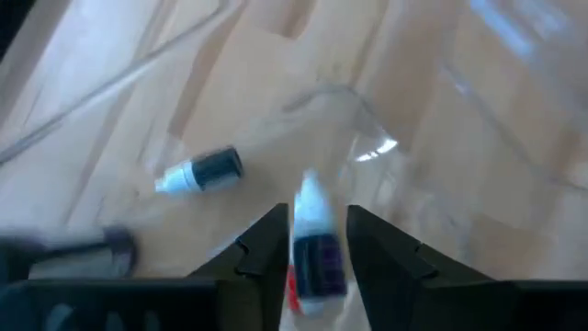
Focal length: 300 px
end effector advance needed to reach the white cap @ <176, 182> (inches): 2.1
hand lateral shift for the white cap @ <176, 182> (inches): left 3.0
